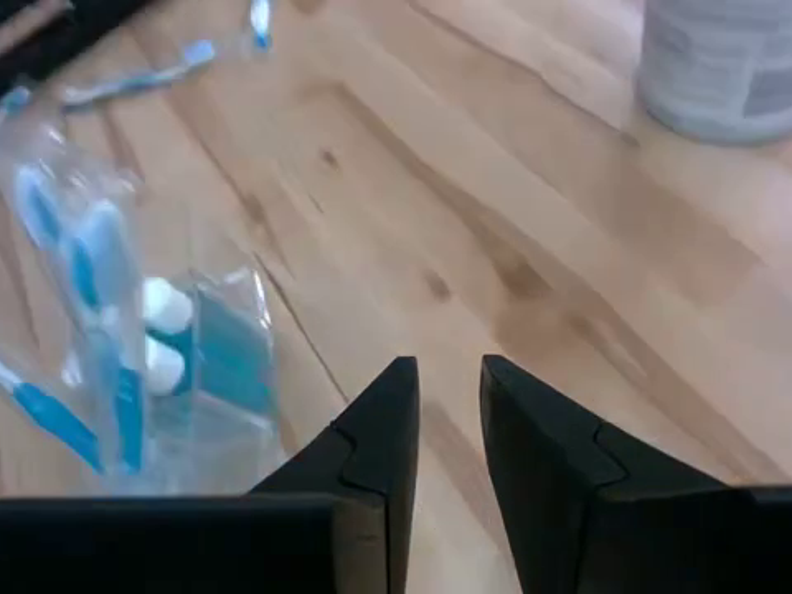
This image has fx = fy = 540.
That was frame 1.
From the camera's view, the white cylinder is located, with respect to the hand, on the right.
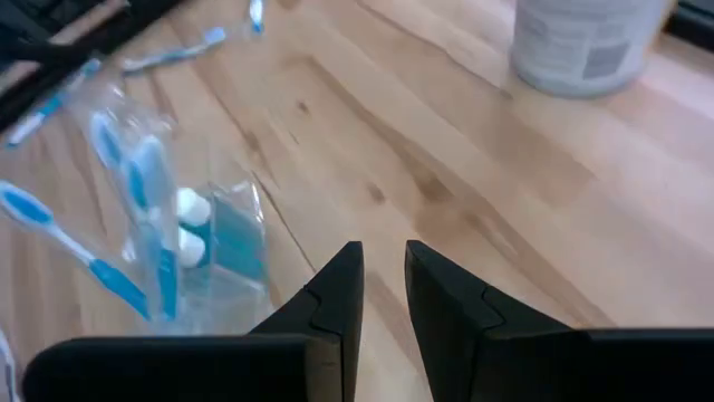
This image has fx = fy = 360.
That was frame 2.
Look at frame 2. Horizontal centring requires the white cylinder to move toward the left.
